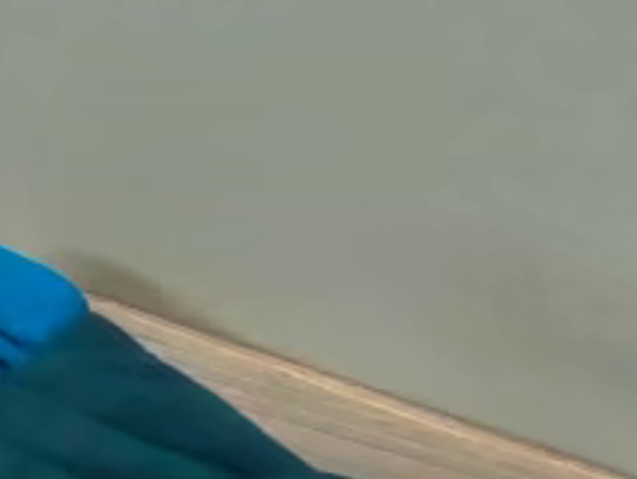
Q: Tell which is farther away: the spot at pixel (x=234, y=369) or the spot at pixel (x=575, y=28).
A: The spot at pixel (x=234, y=369).
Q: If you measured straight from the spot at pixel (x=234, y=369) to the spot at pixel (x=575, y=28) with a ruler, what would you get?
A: 27.6 cm.
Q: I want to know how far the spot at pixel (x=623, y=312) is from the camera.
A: 47.2 cm.
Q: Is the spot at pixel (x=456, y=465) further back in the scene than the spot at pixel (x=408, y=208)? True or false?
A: True.
